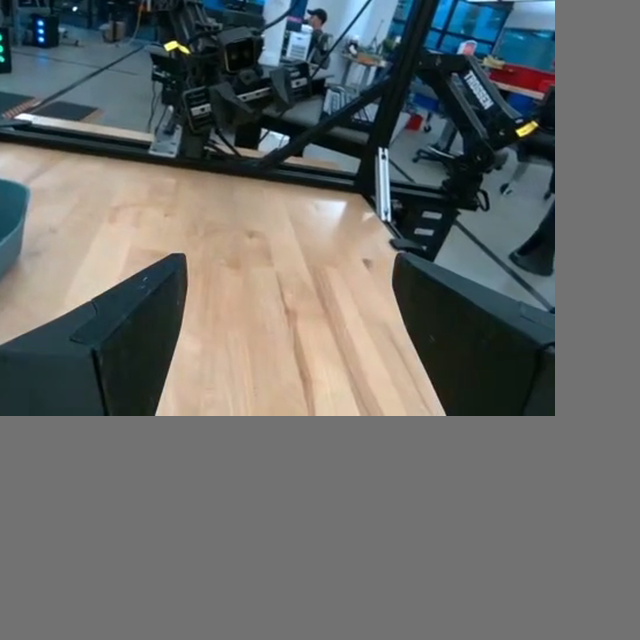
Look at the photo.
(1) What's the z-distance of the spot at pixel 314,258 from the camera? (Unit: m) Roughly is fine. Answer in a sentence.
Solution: It's 0.5m away.
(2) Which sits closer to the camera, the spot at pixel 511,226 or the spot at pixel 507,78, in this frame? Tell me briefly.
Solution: The spot at pixel 511,226, by the look of it.
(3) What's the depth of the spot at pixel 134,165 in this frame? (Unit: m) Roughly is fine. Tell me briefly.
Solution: About 0.7m from the camera.
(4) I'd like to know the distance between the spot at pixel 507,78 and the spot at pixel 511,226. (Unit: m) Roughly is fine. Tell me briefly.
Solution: Close to 1.6m.
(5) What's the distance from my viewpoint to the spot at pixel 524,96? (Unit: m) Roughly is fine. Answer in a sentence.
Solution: I'd say 3.7m.
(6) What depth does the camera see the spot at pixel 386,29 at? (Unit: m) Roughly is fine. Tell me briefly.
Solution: Depth: 5.0m.
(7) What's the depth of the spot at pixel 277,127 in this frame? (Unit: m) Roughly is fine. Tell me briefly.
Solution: Close to 1.0m.
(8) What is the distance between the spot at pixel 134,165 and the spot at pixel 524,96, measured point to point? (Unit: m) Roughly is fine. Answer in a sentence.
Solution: It comes to 4.1m.
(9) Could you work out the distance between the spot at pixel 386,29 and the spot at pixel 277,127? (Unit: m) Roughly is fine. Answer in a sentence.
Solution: My estimate is 4.7m.
